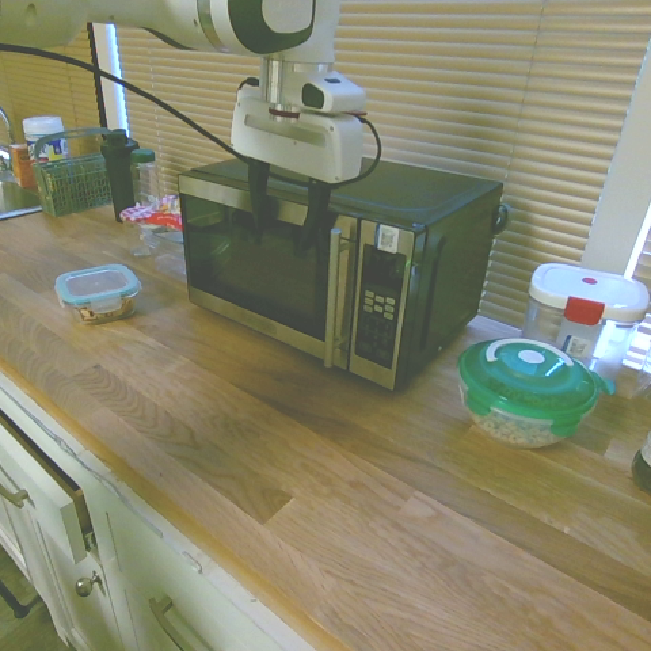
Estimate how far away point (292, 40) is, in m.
0.546
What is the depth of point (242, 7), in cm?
50.0
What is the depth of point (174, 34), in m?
0.580
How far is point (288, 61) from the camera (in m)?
0.592
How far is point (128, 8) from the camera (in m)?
0.536
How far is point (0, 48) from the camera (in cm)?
38.9
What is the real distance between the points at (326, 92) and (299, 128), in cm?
7.1
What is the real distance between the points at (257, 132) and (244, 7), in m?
0.196
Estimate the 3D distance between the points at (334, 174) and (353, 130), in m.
0.051
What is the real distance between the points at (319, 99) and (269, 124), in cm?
10.5
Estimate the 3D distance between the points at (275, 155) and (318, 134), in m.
0.074
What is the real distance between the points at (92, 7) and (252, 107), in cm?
22.8
